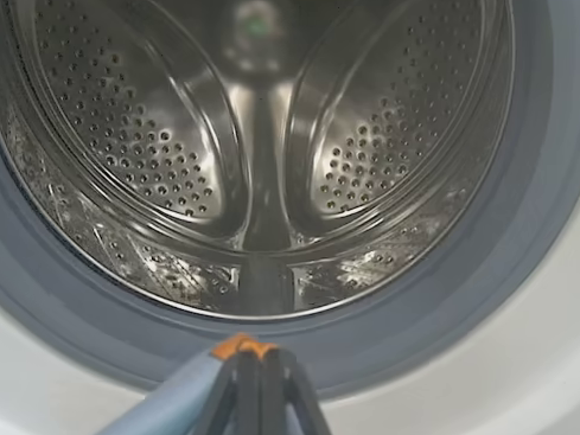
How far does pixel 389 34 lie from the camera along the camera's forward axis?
531mm

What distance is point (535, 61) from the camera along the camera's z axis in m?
0.270

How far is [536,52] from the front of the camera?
0.268m

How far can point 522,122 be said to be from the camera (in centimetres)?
28.6

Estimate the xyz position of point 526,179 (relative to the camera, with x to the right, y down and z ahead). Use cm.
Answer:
(11.3, -1.8, 28.8)

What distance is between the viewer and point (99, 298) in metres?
0.324

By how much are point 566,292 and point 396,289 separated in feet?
0.295

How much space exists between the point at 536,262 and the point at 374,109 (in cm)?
28.8

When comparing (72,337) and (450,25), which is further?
(450,25)

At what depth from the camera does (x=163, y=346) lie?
327 millimetres

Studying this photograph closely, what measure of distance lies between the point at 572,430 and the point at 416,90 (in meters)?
0.312

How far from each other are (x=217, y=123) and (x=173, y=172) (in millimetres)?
62

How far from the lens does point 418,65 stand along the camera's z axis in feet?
1.735

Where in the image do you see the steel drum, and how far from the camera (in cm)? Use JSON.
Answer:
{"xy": [255, 112], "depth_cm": 56.1}

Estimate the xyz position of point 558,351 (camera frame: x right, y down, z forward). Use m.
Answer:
(0.153, 0.077, 0.336)

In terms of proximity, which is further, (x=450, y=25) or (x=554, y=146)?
(x=450, y=25)

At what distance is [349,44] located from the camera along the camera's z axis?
53.7 cm
